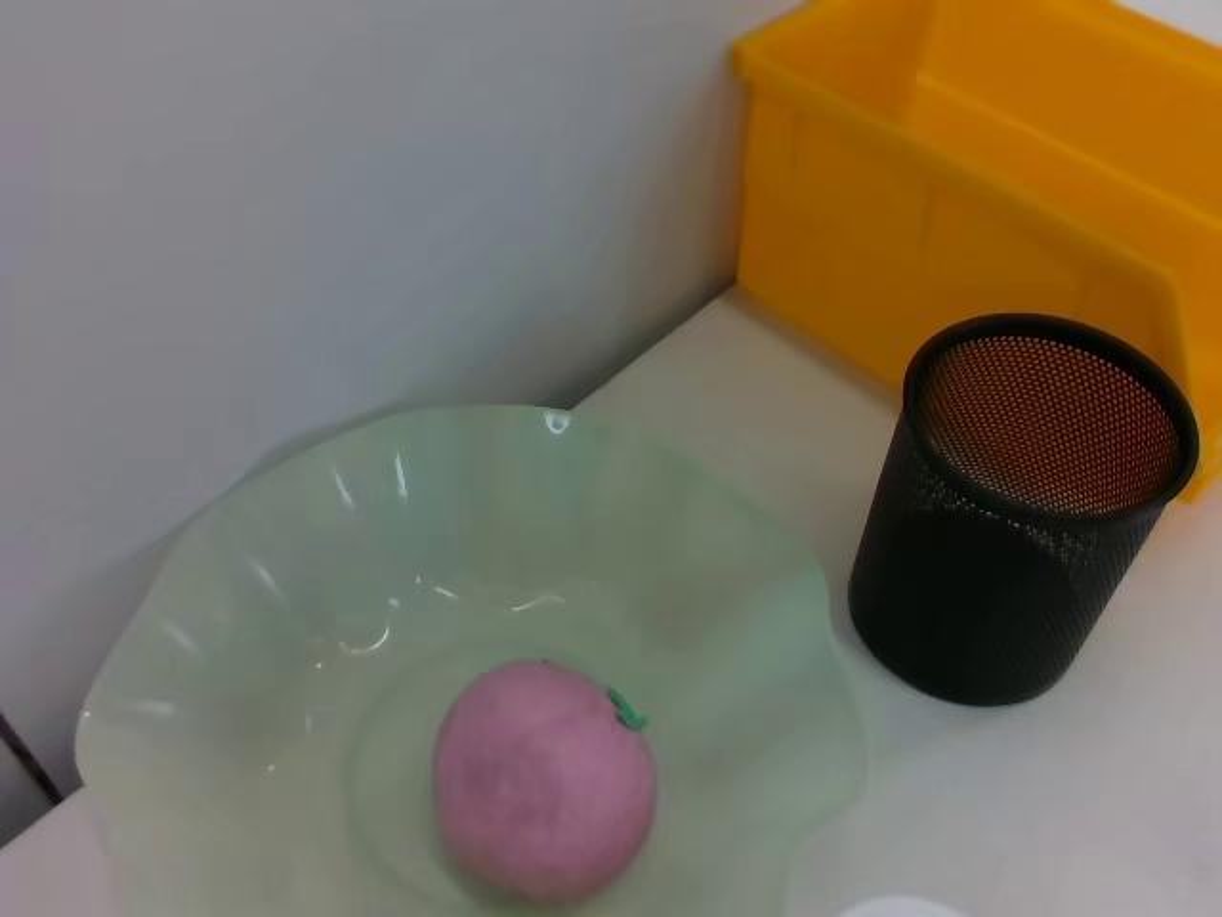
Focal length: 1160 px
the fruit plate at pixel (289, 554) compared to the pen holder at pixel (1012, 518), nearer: The pen holder.
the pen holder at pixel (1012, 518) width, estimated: 7.8cm.
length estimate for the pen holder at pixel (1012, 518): 12.6cm.
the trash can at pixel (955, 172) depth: 39.2cm.
